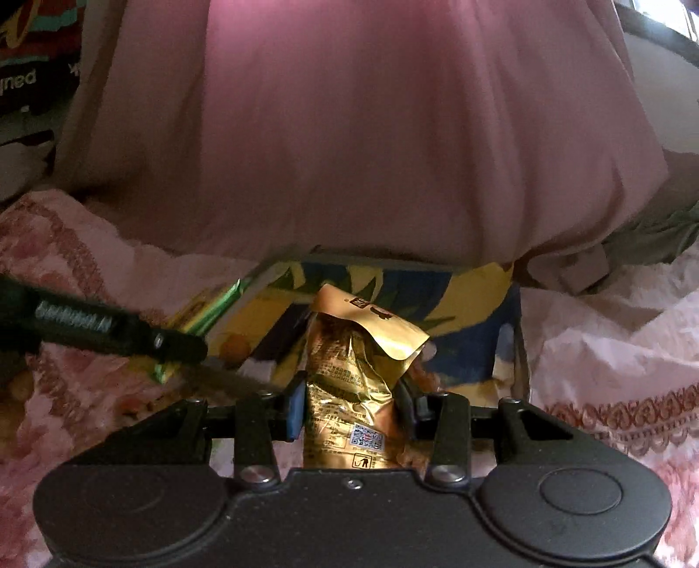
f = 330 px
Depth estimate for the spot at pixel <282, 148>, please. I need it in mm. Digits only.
571

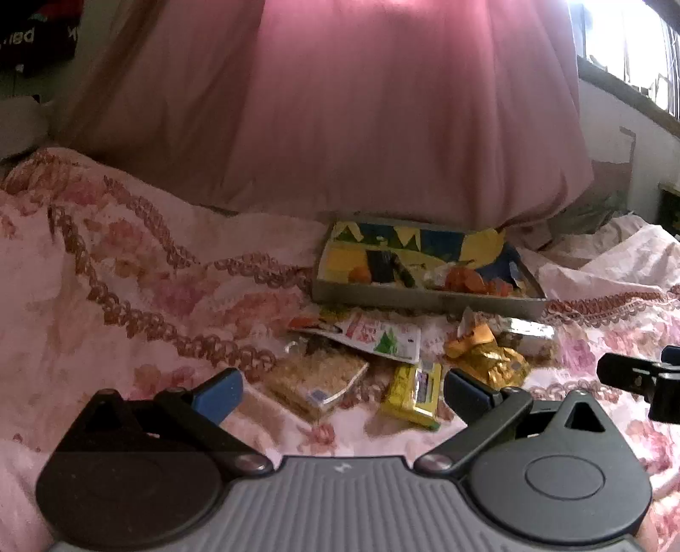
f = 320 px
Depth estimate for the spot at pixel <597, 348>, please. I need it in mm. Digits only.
351

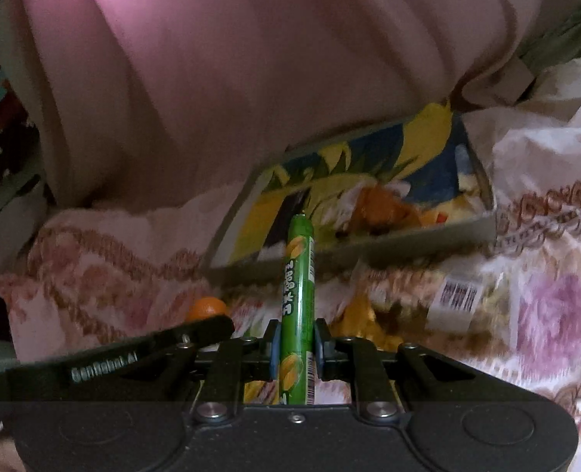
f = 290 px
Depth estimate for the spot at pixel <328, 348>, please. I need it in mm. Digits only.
99

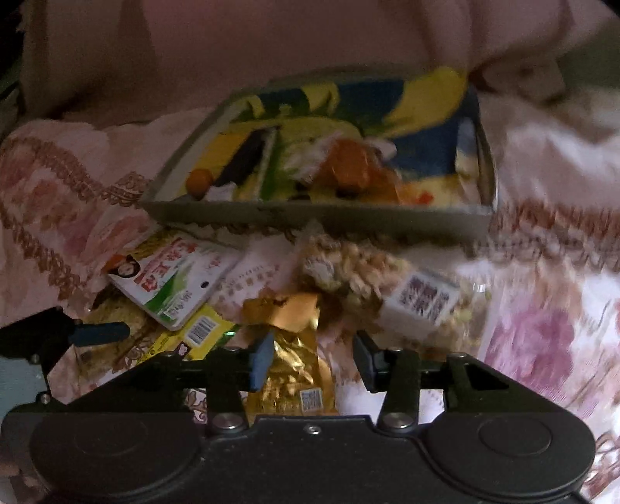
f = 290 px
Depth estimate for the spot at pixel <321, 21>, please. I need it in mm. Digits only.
358

